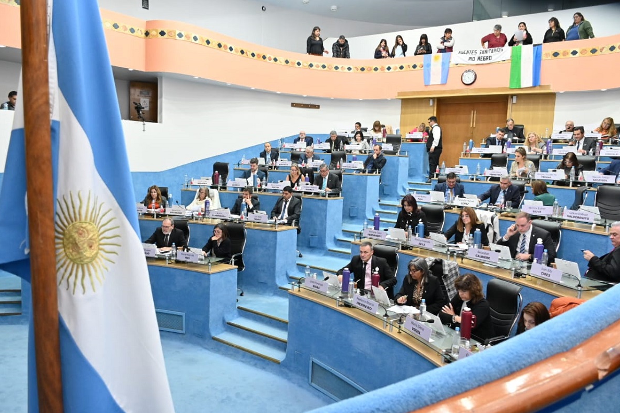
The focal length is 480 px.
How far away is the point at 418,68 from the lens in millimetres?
12899

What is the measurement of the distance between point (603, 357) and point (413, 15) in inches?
676

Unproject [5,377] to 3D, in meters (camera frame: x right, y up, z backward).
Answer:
(-3.08, -1.73, -4.84)

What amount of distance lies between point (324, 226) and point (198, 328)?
2.69 metres

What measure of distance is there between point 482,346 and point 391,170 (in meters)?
7.02

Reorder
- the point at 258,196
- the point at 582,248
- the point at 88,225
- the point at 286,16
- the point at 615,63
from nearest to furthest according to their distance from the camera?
the point at 88,225 < the point at 582,248 < the point at 258,196 < the point at 615,63 < the point at 286,16

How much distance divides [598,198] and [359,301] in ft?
12.9

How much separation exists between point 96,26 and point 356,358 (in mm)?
3629

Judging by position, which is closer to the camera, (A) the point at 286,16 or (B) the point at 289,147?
(B) the point at 289,147

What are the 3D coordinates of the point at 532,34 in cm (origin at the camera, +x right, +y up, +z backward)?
(571, 441, -1226)

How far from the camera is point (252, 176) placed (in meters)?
9.16

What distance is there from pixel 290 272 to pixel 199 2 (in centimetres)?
944

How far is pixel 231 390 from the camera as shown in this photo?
474 centimetres

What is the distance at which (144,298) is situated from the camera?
3.99 feet

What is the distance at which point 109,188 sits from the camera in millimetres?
1208

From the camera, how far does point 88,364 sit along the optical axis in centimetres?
112

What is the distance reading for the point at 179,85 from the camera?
11.5m

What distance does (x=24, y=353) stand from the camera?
5391 mm

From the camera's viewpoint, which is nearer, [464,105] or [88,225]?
[88,225]

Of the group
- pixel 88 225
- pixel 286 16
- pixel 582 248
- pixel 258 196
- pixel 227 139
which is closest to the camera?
pixel 88 225

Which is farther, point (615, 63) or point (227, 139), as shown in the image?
point (227, 139)

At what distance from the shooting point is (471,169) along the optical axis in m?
9.90

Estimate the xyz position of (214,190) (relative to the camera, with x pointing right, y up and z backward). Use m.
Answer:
(-1.65, 0.28, -8.26)
